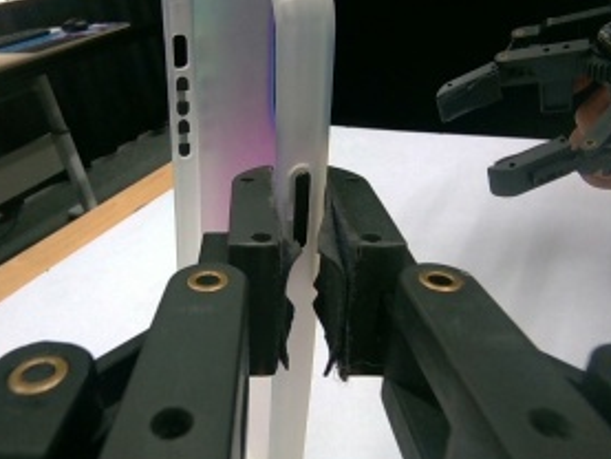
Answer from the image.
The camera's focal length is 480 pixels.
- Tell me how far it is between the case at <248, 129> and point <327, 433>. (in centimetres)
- 19.6 centimetres
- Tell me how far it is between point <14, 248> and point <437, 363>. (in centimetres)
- 204.4 centimetres
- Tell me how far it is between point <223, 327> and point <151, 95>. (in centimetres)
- 265.8 centimetres
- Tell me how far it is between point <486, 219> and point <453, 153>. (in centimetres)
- 14.1 centimetres
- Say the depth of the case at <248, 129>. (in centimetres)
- 15.3 centimetres
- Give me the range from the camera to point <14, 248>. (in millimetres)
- 1757 millimetres
